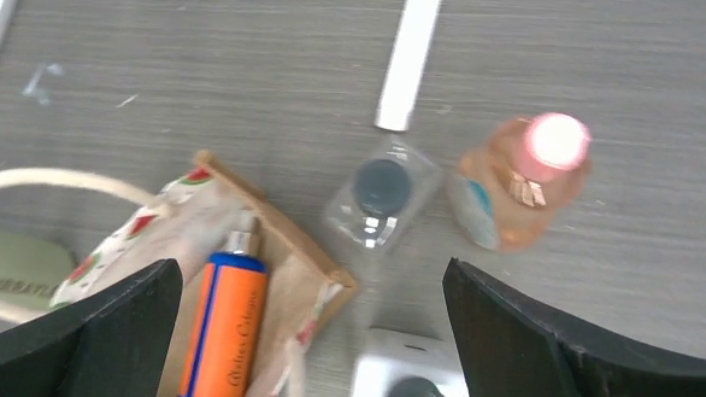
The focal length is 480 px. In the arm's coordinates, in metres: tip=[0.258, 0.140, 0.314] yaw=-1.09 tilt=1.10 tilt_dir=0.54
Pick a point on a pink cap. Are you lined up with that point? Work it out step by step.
Pink cap: pixel (556, 140)
Going straight down, the gripper lands at: (357, 304)
Error right in the picture ≈ 0.117 m
Error up in the picture ≈ 0.077 m
Picture right, in the arm's axes = (cos(yaw), sin(yaw)) = (cos(-1.09), sin(-1.09)) = (0.462, -0.887)
Picture up, in the arm's axes = (-sin(yaw), cos(yaw)) = (0.887, 0.462)
Move = error right × picture right + error up × picture up = 0.117 × (0.462, -0.887) + 0.077 × (0.887, 0.462) = (0.122, -0.068) m
Target = tip + move = (0.258, 0.140) + (0.122, -0.068) = (0.380, 0.072) m
Length of the move = √(0.122² + (-0.068)²) = 0.140 m
Lined up (within 0.02 m)? 0.140 ≥ 0.02, so no
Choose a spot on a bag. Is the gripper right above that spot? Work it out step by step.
Bag: pixel (183, 222)
Going straight down, the gripper lands at: (357, 304)
Error right in the picture ≈ -0.138 m
Error up in the picture ≈ 0.065 m
Picture right, in the arm's axes = (cos(yaw), sin(yaw)) = (cos(-1.09), sin(-1.09)) = (0.462, -0.887)
Picture up, in the arm's axes = (-sin(yaw), cos(yaw)) = (0.887, 0.462)
Move = error right × picture right + error up × picture up = -0.138 × (0.462, -0.887) + 0.065 × (0.887, 0.462) = (-0.006, 0.152) m
Target = tip + move = (0.258, 0.140) + (-0.006, 0.152) = (0.252, 0.292) m
Length of the move = √((-0.006)² + 0.152²) = 0.152 m
Lined up (within 0.02 m)? 0.152 ≥ 0.02, so no
